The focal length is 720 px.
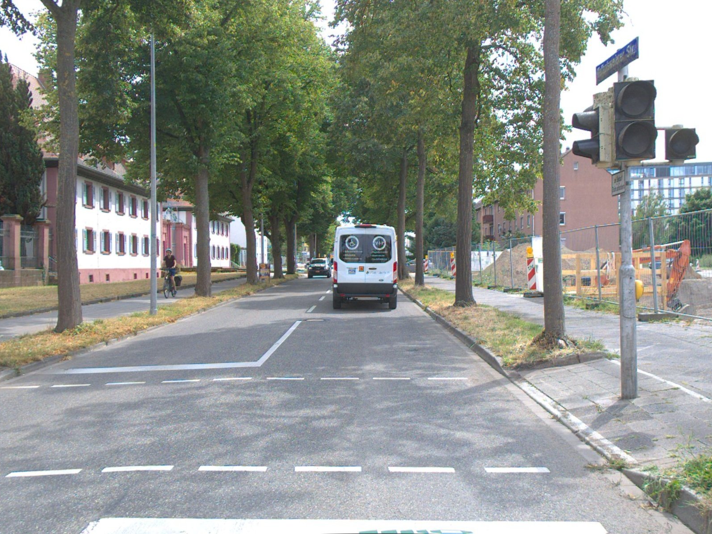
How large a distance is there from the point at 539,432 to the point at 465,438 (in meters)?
0.74

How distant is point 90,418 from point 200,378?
2328mm

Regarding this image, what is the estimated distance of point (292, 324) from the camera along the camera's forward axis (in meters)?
17.4

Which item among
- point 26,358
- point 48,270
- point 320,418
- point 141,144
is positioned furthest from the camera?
point 48,270

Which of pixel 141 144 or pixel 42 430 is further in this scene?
pixel 141 144

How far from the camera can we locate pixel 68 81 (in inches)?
566

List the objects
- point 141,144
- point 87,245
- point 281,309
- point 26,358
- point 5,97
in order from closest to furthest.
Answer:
point 26,358 < point 281,309 < point 141,144 < point 5,97 < point 87,245

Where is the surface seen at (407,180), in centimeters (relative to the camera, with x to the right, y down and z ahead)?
(348, -555, 4802)

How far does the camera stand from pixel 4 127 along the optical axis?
3949 cm

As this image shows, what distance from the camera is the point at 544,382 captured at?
8752 mm

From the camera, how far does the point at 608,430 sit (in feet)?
21.0

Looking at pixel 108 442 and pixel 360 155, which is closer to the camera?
pixel 108 442

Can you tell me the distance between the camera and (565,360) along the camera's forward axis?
31.9 ft

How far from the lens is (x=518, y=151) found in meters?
18.2

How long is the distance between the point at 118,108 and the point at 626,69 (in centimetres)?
1420

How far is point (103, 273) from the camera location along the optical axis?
2012 inches

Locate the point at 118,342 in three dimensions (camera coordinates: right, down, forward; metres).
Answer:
(-4.87, 1.49, 14.91)

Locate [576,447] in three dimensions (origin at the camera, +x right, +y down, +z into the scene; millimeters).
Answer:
(1847, 1438, 5976)

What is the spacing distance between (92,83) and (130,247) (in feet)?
135

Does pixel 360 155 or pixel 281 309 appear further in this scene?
pixel 360 155

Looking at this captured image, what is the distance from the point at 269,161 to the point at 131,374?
1246 inches

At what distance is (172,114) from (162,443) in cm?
2035

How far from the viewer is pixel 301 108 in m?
34.4
